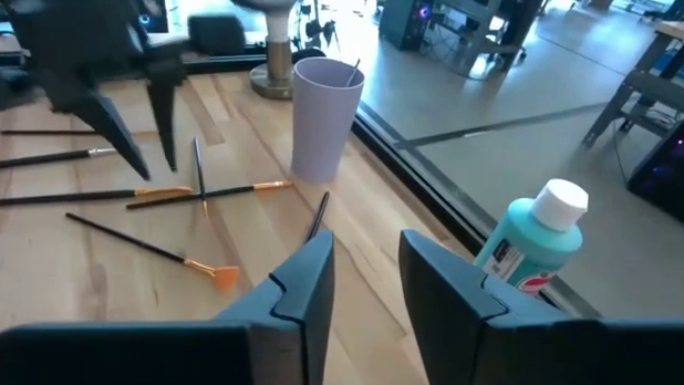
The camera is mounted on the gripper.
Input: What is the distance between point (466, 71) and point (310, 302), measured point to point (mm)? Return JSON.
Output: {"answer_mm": 3519}
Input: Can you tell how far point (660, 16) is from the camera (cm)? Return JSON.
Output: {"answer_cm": 443.4}
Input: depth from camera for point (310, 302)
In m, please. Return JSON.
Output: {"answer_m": 0.065}
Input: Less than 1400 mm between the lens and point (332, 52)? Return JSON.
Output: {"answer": false}
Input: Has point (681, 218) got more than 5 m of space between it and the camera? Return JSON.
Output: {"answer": false}
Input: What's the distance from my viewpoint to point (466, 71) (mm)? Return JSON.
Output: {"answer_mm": 3209}
